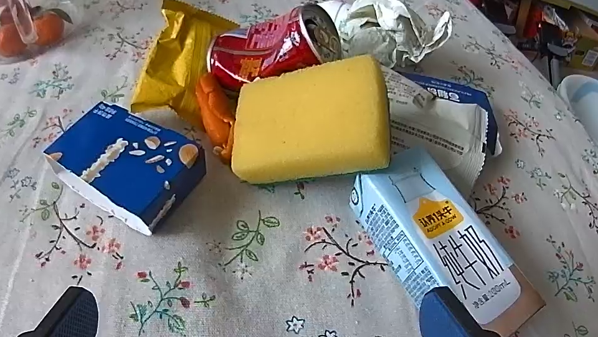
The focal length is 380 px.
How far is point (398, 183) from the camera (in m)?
0.200
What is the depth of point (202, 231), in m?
0.218
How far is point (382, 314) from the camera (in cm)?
18.9
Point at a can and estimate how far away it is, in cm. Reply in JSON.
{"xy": [299, 39], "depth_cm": 22.8}
